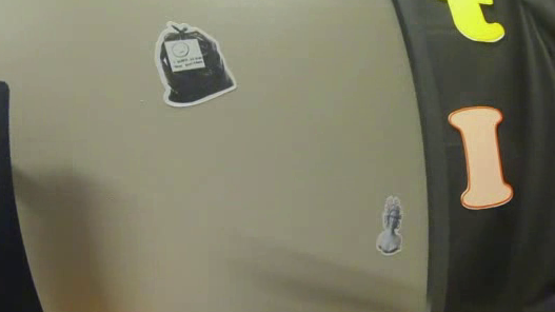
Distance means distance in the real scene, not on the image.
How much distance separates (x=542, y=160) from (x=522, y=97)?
207 mm

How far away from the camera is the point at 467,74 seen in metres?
0.812

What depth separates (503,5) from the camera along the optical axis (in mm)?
785

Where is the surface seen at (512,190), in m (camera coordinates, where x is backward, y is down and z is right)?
(-0.756, 0.075, 0.646)

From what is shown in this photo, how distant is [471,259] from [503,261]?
10.8cm

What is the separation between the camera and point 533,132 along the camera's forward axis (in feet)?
2.443

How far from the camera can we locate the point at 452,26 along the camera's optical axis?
0.829 metres

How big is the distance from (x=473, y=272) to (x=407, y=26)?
0.795 metres

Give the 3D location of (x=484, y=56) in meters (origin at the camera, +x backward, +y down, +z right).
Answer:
(-0.800, -0.352, 0.593)

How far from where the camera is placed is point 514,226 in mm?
743

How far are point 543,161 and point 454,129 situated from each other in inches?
11.62

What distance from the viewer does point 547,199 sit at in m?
0.703

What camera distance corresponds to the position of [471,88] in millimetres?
807

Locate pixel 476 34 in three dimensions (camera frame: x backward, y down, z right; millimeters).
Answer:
(-809, -435, 583)

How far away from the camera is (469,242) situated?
775 mm

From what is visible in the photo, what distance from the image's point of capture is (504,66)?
0.781 metres
